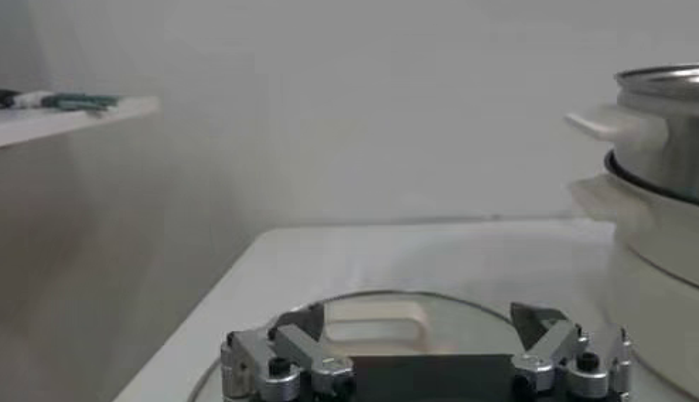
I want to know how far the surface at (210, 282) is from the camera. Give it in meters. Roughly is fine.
About 0.79 m.
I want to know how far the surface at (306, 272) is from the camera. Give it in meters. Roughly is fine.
About 0.57 m.
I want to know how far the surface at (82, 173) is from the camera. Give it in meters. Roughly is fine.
About 0.77 m.
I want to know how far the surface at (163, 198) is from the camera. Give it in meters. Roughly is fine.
About 0.76 m.
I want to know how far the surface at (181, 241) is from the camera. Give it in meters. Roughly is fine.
About 0.78 m.
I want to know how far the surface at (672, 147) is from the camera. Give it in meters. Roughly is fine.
About 0.28 m.
